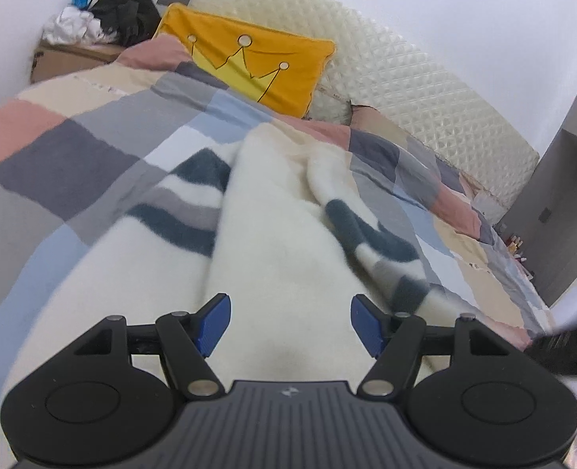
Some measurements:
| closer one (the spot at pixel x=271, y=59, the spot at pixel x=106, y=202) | The spot at pixel x=106, y=202 |
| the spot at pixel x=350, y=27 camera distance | 38 inches |
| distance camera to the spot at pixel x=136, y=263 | 10 inches |
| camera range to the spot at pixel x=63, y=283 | 8 inches |
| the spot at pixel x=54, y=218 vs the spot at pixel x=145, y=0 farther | The spot at pixel x=145, y=0 |
